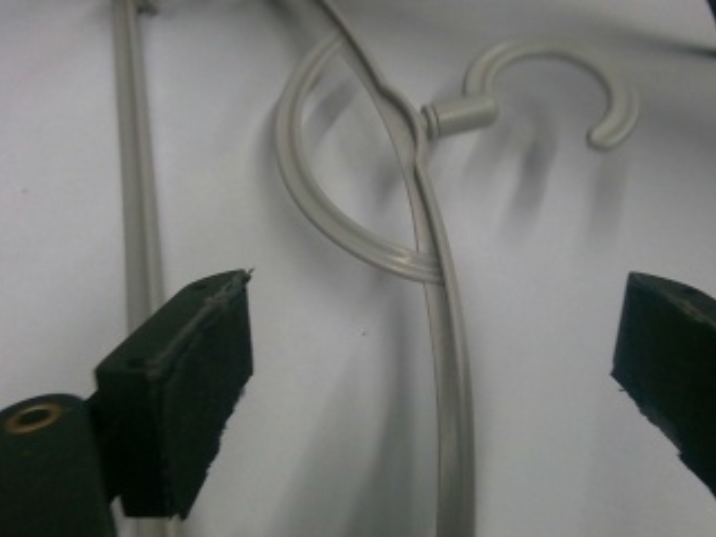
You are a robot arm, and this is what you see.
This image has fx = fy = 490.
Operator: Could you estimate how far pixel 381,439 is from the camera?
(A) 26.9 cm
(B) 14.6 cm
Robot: B
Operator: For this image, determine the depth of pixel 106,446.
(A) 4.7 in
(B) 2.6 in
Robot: B
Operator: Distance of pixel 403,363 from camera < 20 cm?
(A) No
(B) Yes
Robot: B
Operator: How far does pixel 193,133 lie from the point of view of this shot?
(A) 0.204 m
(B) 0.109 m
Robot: A
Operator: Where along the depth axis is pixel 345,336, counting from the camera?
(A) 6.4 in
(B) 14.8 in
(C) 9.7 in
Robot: A
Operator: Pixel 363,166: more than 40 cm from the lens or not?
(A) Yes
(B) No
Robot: B
